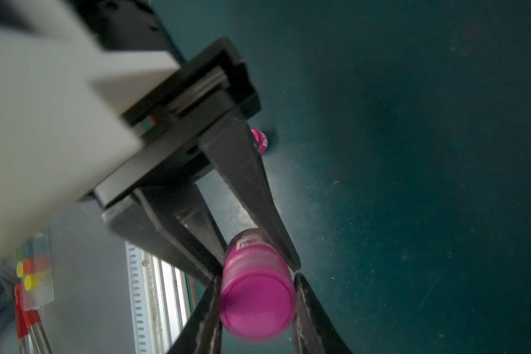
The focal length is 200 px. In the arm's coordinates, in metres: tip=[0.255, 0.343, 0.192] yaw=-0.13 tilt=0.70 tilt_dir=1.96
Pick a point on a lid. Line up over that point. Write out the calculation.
Lid: pixel (257, 302)
Going straight down, the gripper lands at: (254, 286)
Offset right in the picture ≈ 0.007 m
Offset up in the picture ≈ 0.000 m
Picture right, in the arm's axes = (cos(yaw), sin(yaw)) = (cos(-0.13), sin(-0.13)) = (0.992, -0.130)
Picture up, in the arm's axes = (-sin(yaw), cos(yaw)) = (0.130, 0.992)
Move = offset right × picture right + offset up × picture up = 0.007 × (0.992, -0.130) + 0.000 × (0.130, 0.992) = (0.007, -0.001) m
Target = tip + move = (0.255, 0.343) + (0.007, -0.001) = (0.262, 0.342) m
Length of the move = √(0.007² + (-0.001)²) = 0.007 m
Lined up to begin with (within 0.02 m)? 0.007 < 0.02, so yes
